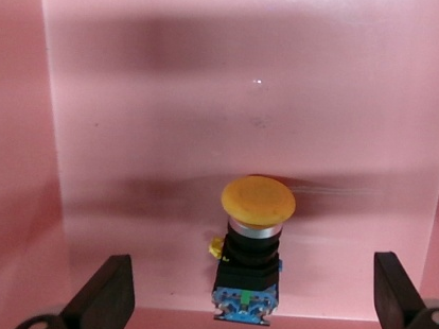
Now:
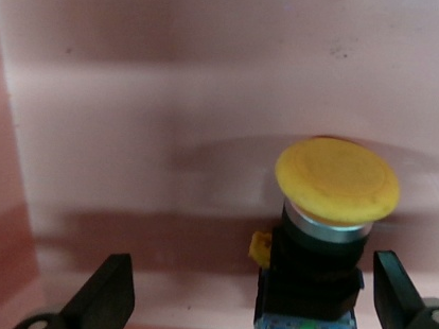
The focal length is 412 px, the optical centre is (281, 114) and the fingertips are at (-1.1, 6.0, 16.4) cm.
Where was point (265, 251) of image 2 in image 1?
[219, 248]
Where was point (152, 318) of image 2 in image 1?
[147, 302]
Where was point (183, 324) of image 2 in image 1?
[169, 306]
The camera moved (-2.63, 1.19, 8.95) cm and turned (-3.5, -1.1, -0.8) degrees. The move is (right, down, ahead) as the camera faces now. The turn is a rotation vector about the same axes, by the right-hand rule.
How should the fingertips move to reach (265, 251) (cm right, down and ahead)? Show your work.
Match in image 1: (219, 248)
Lens distortion: small
Corrected for the turn = (219, 248) rotated by (3.5, 1.1, 0.8) degrees = (226, 220)
Parallax in x = 226 - 265 = -39 px
Pixels from centre = 226 - 281 = -55 px
Depth = (focal length * move right - pixels from centre * move ahead) / parallax = (412 * (-2.63) - (-55) * 8.95) / (-39) = (-1083.56 - (-492.25)) / (-39) = -591.31 / (-39) = 15.2 cm
Right of the camera = (x - centre x) * depth / focal length = (265 - 281) * 15.2 / 412 = -0.6 cm
Down from the camera = (y - centre y) * depth / focal length = (251 - 114) * 15.2 / 412 = 5.1 cm
Offset = (right, down, depth) - fingertips = (-0.6, 5.1, 15.2) - (-1.1, 6.0, 16.4) = (0.5, -0.9, -1.2) cm
Between the fingers? maybe
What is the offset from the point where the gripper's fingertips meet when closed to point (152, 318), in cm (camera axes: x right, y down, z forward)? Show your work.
Match in image 1: (147, 302)
Lens distortion: small
Corrected for the turn = (147, 302) rotated by (3.5, 1.1, 0.8) degrees = (157, 270)
Parallax in y = 270 - 318 = -48 px
Pixels from centre = 270 - 114 = 156 px
Depth = (focal length * move down - pixels from centre * move ahead) / parallax = (412 * 1.19 - 156 * 8.95) / (-48) = (490.28 - 1396.2) / (-48) = -905.92 / (-48) = 18.9 cm
Right of the camera = (x - centre x) * depth / focal length = (152 - 281) * 18.9 / 412 = -5.9 cm
Down from the camera = (y - centre y) * depth / focal length = (318 - 114) * 18.9 / 412 = 9.4 cm
Offset = (right, down, depth) - fingertips = (-5.9, 9.4, 18.9) - (-1.1, 6.0, 16.4) = (-4.8, 3.4, 2.5) cm
Between the fingers? no
